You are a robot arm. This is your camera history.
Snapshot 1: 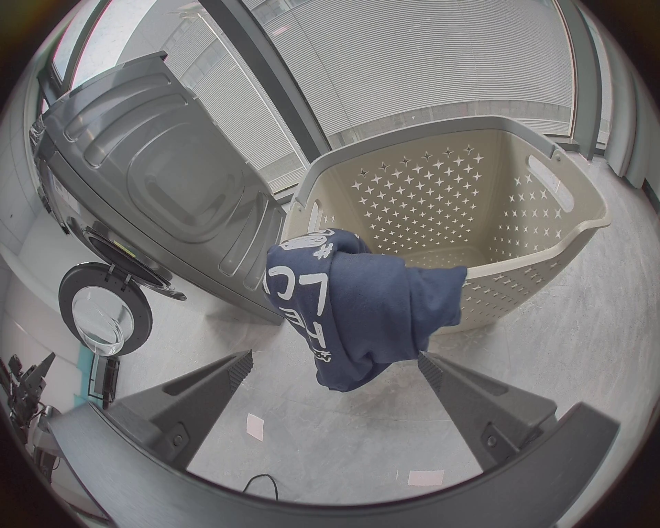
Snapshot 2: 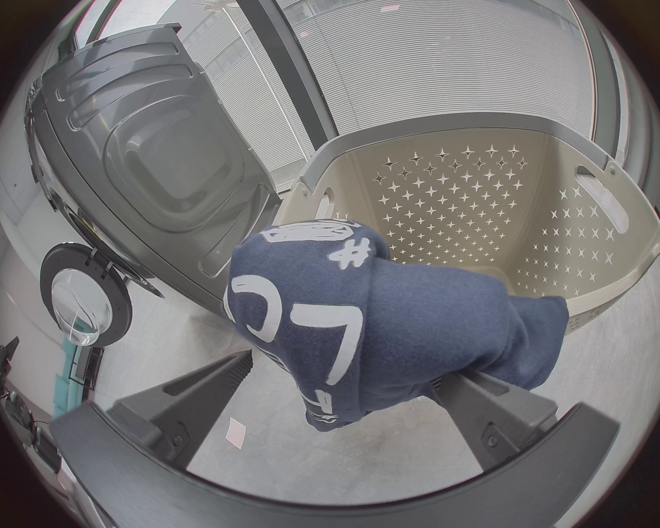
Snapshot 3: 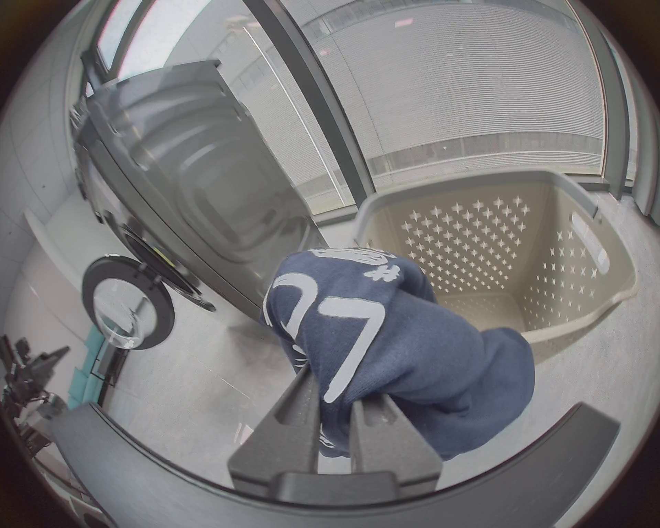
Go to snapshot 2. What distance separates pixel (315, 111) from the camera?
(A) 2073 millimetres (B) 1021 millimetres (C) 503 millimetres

C

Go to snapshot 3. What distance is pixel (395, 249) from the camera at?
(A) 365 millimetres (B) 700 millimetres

A

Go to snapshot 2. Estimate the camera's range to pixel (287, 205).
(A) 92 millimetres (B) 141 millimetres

B

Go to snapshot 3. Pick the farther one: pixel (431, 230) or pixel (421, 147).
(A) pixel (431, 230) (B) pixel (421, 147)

B

